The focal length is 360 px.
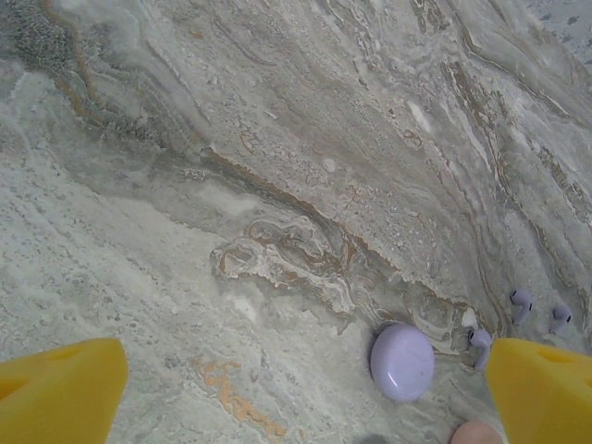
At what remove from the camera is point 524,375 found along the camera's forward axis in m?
0.076

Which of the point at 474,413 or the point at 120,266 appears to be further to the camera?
the point at 474,413

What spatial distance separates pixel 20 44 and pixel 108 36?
4.2 centimetres

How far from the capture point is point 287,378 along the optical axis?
8.55 inches

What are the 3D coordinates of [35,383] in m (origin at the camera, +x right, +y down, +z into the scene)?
(-0.049, 0.030, 0.066)

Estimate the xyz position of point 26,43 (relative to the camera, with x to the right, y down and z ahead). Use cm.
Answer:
(-13.8, -9.0, 18.0)

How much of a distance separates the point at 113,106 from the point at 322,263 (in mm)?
155

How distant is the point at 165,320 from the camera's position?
0.190 meters

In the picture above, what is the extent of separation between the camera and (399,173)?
0.963ft

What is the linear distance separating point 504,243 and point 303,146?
229 mm

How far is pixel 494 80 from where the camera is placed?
39.0cm

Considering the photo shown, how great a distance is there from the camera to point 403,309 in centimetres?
27.1

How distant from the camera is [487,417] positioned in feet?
0.969

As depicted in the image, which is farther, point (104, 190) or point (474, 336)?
point (474, 336)

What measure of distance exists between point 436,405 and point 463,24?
0.372m

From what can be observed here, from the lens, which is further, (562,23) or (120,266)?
(562,23)

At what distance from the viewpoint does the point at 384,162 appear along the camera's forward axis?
288 mm

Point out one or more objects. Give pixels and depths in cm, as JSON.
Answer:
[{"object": "lilac case", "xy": [401, 362], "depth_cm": 23.7}]
